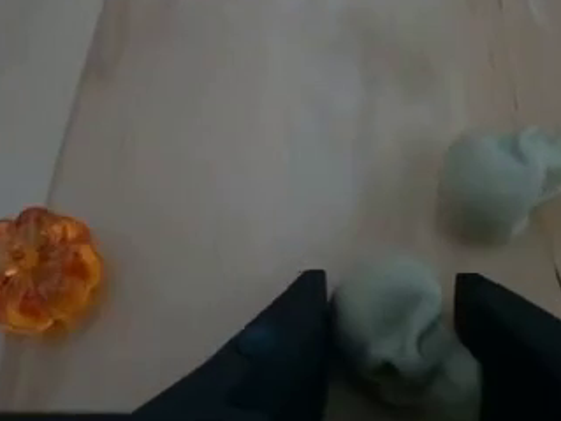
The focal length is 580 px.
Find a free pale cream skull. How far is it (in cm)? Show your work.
Position in the image: (509, 180)
Opposite edges: (501, 242), (515, 132)
Span in pixels = sqrt((515 - 501)^2 + (242 - 132)^2) = 111 px
Real span ≈ 2.1 cm
Depth = focal length * real span / span in pixels = 580 * 2.1 / 111 = 11.0 cm
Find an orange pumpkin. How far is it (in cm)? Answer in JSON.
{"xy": [32, 270], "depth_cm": 9.8}
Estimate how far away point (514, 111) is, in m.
0.128
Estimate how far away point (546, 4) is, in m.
0.144
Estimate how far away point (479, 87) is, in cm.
13.1
